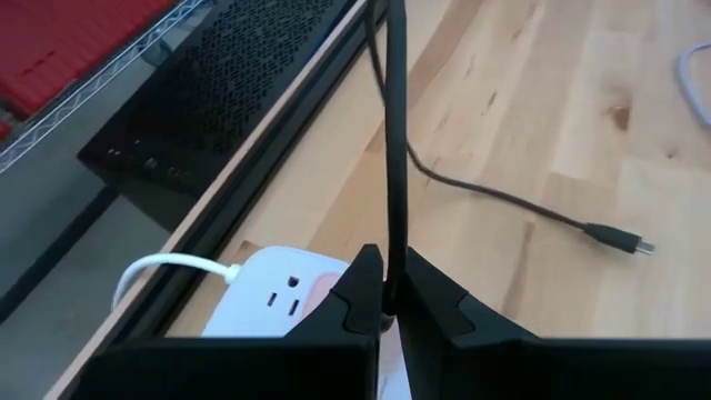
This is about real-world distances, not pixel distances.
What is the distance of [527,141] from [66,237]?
136.5 cm

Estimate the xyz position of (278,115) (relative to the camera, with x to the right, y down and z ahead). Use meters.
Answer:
(-0.062, -0.069, 0.278)

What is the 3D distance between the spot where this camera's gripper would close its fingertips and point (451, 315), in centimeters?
4.5

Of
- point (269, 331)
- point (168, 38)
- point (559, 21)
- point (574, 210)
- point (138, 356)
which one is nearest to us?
point (138, 356)

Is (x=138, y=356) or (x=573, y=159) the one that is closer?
(x=138, y=356)

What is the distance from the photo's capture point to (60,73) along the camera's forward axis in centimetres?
84.6

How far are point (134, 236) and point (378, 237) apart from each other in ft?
3.661

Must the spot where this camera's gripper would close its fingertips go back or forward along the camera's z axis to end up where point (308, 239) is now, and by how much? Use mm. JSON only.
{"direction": "forward", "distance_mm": 136}

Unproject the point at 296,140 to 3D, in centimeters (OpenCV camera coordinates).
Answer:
(-4.9, -5.0, 28.4)

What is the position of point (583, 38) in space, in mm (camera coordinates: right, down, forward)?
(205, -151, 324)

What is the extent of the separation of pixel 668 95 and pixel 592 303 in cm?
19.6

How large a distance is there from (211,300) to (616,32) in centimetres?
40.5

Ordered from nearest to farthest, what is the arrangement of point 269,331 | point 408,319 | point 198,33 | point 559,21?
1. point 408,319
2. point 269,331
3. point 559,21
4. point 198,33

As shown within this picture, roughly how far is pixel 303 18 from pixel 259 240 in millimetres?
512

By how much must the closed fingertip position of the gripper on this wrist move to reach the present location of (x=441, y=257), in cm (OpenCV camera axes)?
(4.3, 1.5, 12.2)

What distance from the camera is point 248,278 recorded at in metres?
0.191

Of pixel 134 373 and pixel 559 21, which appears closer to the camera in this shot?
pixel 134 373

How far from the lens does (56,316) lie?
3.279ft

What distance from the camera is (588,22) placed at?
334mm

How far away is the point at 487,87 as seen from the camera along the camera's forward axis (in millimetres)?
303

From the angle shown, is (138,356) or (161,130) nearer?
(138,356)

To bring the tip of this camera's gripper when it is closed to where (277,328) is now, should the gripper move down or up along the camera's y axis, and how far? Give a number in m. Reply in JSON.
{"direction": "down", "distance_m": 0.042}

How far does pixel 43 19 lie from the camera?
81.8cm

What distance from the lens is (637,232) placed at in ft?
0.750

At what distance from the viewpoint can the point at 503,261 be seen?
0.744ft

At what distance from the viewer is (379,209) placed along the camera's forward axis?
25.3 centimetres

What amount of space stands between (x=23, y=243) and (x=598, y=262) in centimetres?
151.2
